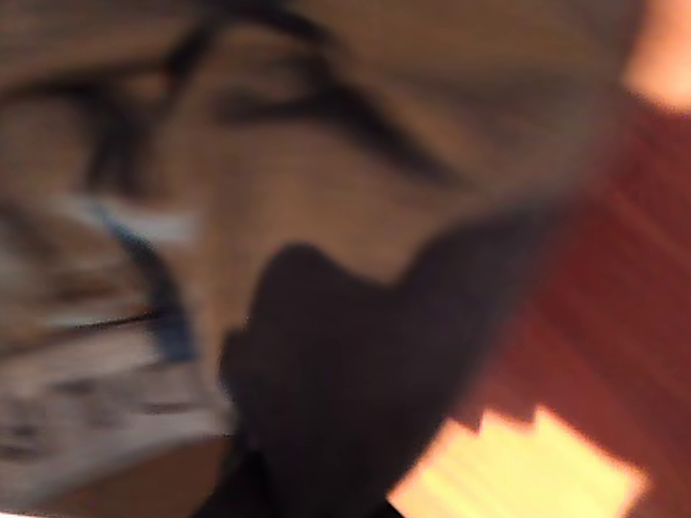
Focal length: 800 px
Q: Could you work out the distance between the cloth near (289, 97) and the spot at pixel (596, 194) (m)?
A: approximately 0.065 m
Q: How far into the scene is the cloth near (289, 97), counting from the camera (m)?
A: approximately 0.169 m
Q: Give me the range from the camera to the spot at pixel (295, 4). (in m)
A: approximately 0.170 m
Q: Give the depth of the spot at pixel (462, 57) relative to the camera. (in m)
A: approximately 0.153 m
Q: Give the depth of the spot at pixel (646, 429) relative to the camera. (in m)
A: approximately 0.168 m
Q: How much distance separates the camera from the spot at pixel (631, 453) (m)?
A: approximately 0.172 m
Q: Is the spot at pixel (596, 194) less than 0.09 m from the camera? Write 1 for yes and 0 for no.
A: 0
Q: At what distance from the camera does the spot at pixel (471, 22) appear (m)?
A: approximately 0.152 m
